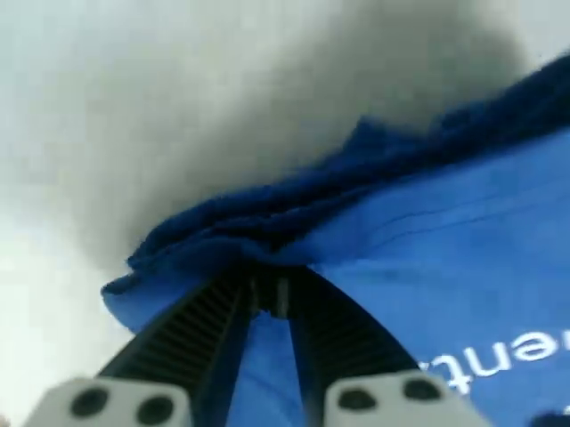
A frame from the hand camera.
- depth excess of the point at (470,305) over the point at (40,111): 0.036 metres
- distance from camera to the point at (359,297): 0.145 metres
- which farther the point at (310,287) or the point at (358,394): the point at (310,287)
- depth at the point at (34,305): 0.141 metres
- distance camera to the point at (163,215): 0.127 metres
